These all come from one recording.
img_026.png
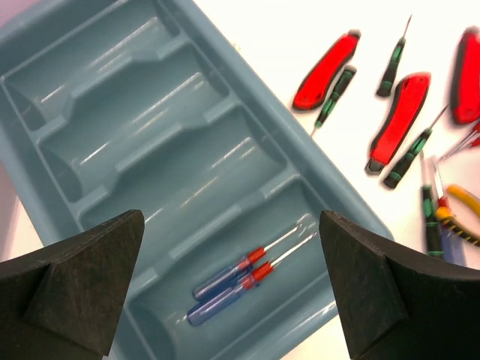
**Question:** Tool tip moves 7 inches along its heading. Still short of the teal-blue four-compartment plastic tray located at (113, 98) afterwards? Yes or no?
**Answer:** Yes

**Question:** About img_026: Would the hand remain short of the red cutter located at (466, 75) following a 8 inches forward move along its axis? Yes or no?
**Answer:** Yes

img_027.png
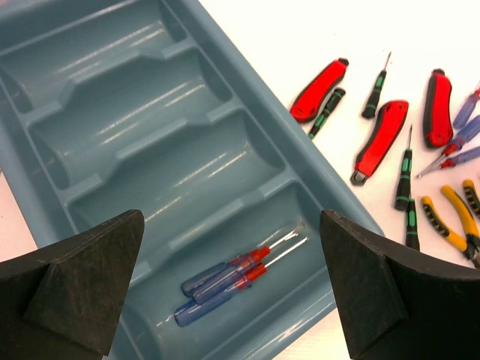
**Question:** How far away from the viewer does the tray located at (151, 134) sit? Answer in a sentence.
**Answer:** It's about 13 inches away.

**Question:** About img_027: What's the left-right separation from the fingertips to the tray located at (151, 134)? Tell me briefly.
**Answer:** About 4 inches left.

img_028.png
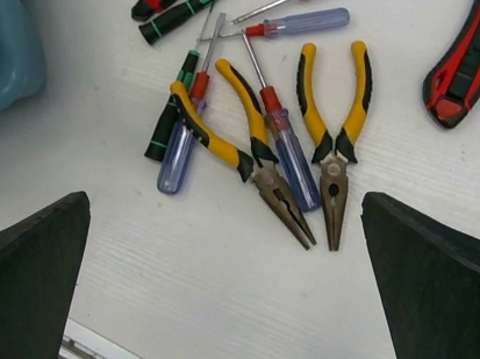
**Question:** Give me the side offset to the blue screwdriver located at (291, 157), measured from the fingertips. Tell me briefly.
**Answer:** Close to 2 inches right.

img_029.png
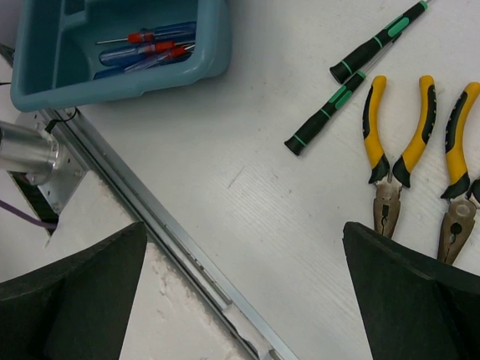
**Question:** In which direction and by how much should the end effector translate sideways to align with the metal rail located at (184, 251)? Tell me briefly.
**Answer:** Best guess: 3 inches left.

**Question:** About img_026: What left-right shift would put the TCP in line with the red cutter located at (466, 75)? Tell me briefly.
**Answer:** Just about 12 inches right.

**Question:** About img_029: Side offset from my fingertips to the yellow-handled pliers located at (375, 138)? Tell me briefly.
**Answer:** Roughly 5 inches right.

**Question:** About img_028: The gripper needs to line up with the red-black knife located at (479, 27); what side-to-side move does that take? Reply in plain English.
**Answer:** 7 inches right to line up with the red-black knife located at (479, 27).

